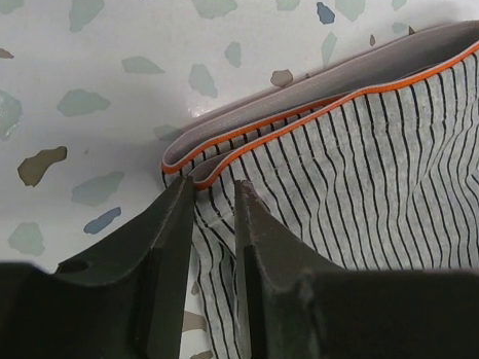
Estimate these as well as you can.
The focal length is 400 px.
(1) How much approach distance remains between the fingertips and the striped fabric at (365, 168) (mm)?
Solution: 26
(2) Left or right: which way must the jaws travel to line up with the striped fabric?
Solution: right
